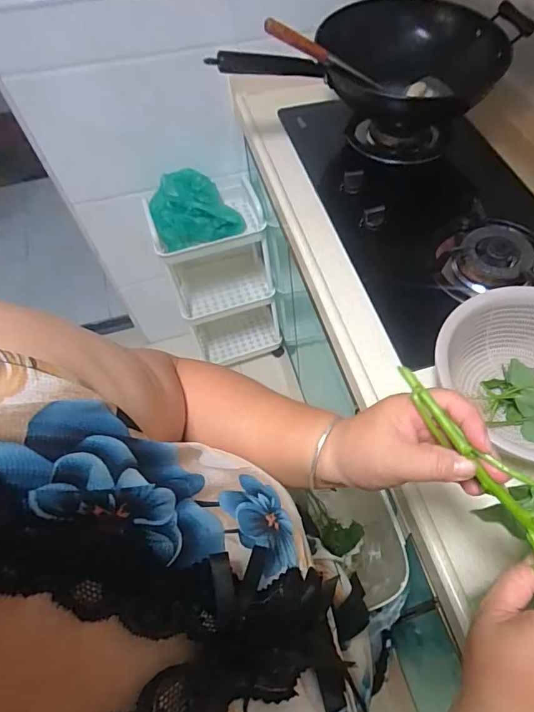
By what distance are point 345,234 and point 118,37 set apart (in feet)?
2.12

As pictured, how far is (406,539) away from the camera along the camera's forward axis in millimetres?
614

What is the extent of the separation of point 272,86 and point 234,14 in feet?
0.53

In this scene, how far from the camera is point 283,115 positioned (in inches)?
44.33

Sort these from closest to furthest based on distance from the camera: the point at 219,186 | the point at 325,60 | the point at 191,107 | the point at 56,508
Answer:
the point at 56,508, the point at 325,60, the point at 191,107, the point at 219,186

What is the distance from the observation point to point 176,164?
136.1 cm

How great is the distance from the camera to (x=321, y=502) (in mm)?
831

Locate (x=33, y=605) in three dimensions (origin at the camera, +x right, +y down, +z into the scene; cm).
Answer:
(-9.1, 10.0, 18.4)

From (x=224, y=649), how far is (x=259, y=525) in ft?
0.25

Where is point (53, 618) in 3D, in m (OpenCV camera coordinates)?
(-0.085, 0.108, 0.186)

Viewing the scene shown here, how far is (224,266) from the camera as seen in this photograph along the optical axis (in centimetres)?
157.2

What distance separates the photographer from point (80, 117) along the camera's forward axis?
4.035 feet

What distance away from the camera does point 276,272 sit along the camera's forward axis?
1.54m

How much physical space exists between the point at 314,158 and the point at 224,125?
28.9 cm

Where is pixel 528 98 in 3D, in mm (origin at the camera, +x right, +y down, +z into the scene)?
(609, -585, 1006)

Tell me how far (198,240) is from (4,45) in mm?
535

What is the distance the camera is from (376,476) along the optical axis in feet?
0.94

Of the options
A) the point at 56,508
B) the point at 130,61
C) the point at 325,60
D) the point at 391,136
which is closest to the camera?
the point at 56,508

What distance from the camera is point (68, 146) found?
1278mm

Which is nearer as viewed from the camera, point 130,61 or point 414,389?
point 414,389

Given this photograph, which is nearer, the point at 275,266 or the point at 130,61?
the point at 130,61

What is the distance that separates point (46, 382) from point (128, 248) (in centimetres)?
137.0

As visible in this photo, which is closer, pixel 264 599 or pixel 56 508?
pixel 56 508
